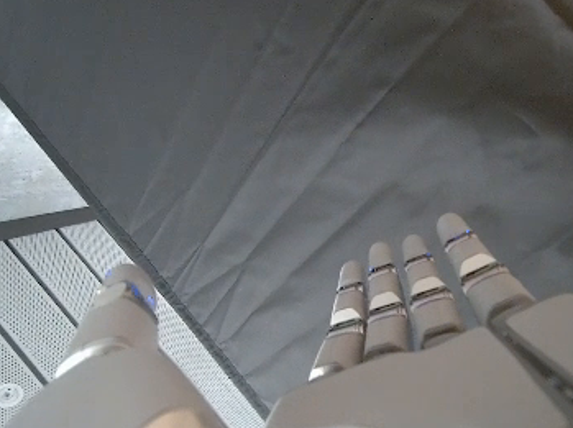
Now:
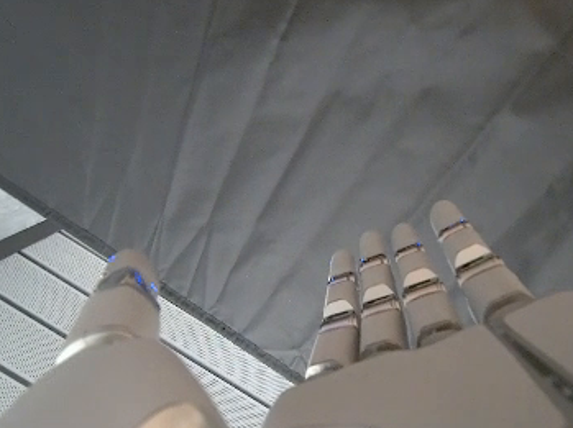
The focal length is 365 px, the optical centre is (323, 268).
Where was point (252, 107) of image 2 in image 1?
[313, 174]
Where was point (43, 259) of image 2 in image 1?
[75, 242]
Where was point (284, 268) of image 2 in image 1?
[304, 327]
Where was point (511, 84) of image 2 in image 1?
[563, 226]
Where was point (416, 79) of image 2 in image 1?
[473, 195]
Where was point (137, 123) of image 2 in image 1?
[205, 158]
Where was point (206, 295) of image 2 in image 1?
[221, 329]
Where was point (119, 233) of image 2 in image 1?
[158, 247]
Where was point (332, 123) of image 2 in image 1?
[384, 210]
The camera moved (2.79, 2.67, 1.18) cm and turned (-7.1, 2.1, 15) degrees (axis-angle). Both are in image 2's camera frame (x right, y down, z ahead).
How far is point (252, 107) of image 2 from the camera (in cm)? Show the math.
Match in image 1: (313, 174)
Lens distortion: small, but non-square pixels can throw off triangulation
Depth ≈ 55.5 cm
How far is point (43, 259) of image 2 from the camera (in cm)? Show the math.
Match in image 1: (75, 242)
Lens distortion: small
With the camera's turn undone = (75, 242) rotated by (7.1, -2.1, -15) degrees = (49, 265)
Parallax in x = 49 - 43 = 6 px, too small to triangulate
Depth ≈ 151.4 cm
